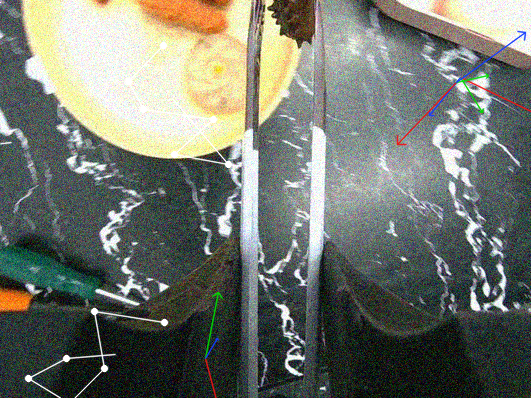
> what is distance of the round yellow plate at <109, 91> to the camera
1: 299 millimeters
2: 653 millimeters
1: 299 millimeters
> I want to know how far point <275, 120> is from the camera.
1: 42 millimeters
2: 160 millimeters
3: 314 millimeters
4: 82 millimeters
3: 314 millimeters
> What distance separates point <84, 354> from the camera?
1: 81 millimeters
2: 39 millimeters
2: 39 millimeters
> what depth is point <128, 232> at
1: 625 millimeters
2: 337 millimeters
2: 337 millimeters
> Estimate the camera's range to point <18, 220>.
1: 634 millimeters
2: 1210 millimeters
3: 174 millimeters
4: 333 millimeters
4: 333 millimeters
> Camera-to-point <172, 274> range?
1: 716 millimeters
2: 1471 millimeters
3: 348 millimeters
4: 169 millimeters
3: 348 millimeters
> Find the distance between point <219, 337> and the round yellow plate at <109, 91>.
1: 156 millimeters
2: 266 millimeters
2: 266 millimeters
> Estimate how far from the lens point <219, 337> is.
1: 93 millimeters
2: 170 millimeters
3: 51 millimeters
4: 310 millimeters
1: 93 millimeters
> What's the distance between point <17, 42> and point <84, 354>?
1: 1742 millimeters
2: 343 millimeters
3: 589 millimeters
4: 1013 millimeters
2: 343 millimeters
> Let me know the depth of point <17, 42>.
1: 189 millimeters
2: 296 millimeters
2: 296 millimeters
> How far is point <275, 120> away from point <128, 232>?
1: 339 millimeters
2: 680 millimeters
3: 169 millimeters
3: 169 millimeters
